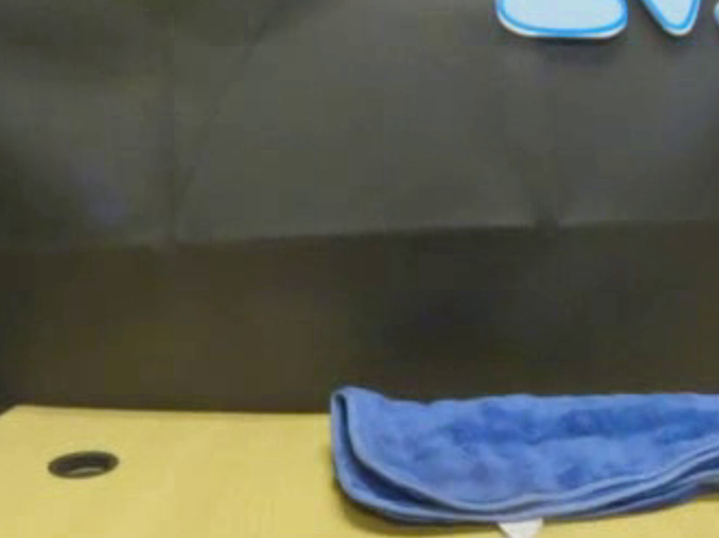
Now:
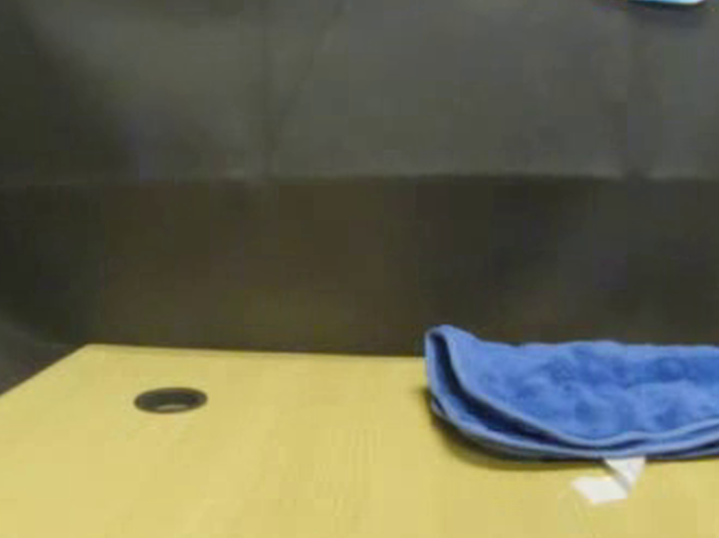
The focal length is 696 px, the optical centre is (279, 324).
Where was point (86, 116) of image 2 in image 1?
[0, 182]
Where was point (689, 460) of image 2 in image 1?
[591, 520]
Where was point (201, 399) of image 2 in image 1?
[112, 463]
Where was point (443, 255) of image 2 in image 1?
[354, 311]
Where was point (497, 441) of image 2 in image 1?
[385, 507]
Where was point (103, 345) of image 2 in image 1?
[31, 406]
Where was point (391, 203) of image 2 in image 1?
[298, 261]
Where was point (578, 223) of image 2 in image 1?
[490, 272]
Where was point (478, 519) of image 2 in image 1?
out of view
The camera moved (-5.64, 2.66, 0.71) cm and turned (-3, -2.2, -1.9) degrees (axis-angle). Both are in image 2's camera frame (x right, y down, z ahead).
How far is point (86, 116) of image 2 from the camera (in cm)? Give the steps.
Same point in image 1: (0, 182)
Lens distortion: too large to triangulate
Depth by eye ≈ 60.9 cm
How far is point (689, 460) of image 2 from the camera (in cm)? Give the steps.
Same point in image 1: (591, 520)
Lens distortion: too large to triangulate
Depth by eye ≈ 39.7 cm
